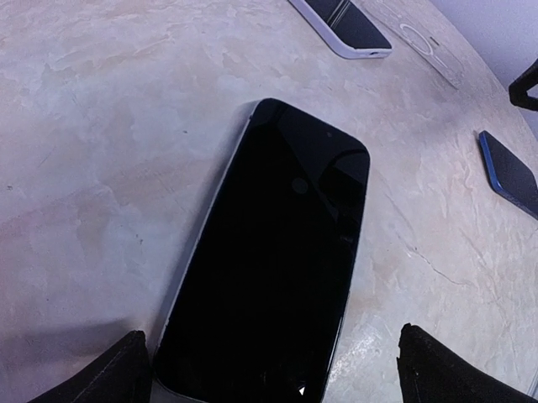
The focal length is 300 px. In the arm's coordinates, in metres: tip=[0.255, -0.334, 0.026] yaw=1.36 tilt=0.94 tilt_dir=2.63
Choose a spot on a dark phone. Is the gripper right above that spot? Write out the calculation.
Dark phone: pixel (513, 180)
Spot straight below the gripper: (260, 346)
Error right in the image ≈ 0.277 m
Error up in the image ≈ 0.120 m
Image right, in the arm's axes = (cos(yaw), sin(yaw)) = (cos(1.36), sin(1.36)) = (0.209, 0.978)
Image up, in the arm's axes = (-sin(yaw), cos(yaw)) = (-0.978, 0.209)
Move = error right * image right + error up * image up = 0.277 * (0.209, 0.978) + 0.120 * (-0.978, 0.209) = (-0.059, 0.296) m
Goal = tip + move = (0.255, -0.334) + (-0.059, 0.296) = (0.196, -0.038) m
Distance to move = sqrt((-0.059)^2 + 0.296^2) = 0.302 m
Lined up (within 0.02 m)? 0.302 >= 0.02, so no
